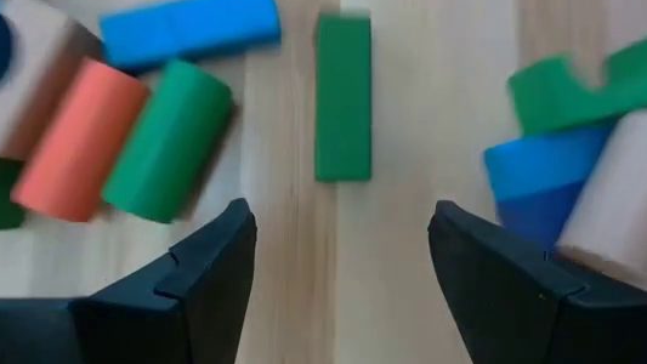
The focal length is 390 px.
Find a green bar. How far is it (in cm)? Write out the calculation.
Pixel: (342, 143)
Edges: (343, 15), (343, 180)
Size in the image = 180 - 15 = 165 px
True size ≈ 7.5 cm
Depth = focal length · true size / size in the image = 390 · 7.5 / 165 = 17.7 cm
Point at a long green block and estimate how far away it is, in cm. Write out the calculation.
Pixel: (181, 125)
Edges: (134, 212), (207, 74)
Size in the image = √((207 - 134)² + (212 - 74)²) = 156 px
True size ≈ 6.0 cm
Depth = focal length · true size / size in the image = 390 · 6.0 / 156 = 15.0 cm
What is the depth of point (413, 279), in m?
0.175
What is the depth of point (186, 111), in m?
0.152
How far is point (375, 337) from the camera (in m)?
0.171
